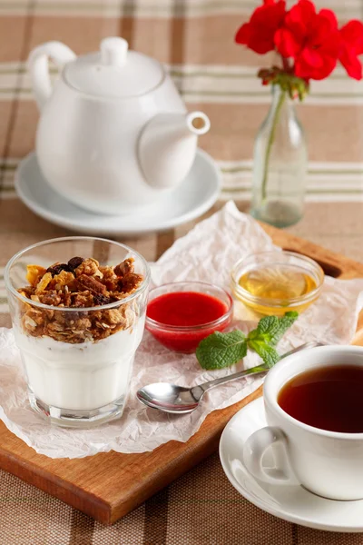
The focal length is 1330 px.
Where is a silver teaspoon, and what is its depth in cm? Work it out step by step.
Location: (194, 395)
Endpoints: (142, 402), (319, 344)
Size in pixels = √((319 - 142)² + (402 - 344)²) = 186 px
Actual size ≈ 10.7 cm
Distance = focal length × actual size / size in pixels = 1330 × 10.7 / 186 = 76.5 cm
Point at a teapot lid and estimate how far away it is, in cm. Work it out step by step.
Location: (113, 71)
Endpoints: (63, 72), (163, 71)
Size in pixels = √((163 - 63)² + (72 - 71)²) = 100 px
Actual size ≈ 6.9 cm
Distance = focal length × actual size / size in pixels = 1330 × 6.9 / 100 = 91.8 cm
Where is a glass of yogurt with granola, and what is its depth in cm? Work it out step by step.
Location: (77, 324)
Endpoints: (77, 237), (79, 426)
Size in pixels = √((79 - 77)² + (426 - 237)²) = 189 px
Actual size ≈ 10.5 cm
Distance = focal length × actual size / size in pixels = 1330 × 10.5 / 189 = 73.9 cm
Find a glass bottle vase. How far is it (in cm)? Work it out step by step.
Location: (279, 165)
Endpoints: (278, 225), (281, 89)
Size in pixels = √((281 - 278)² + (225 - 89)²) = 136 px
Actual size ≈ 10.0 cm
Distance = focal length × actual size / size in pixels = 1330 × 10.0 / 136 = 97.8 cm
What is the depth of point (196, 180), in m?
0.988
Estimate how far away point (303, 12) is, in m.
0.880
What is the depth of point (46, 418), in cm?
75.0
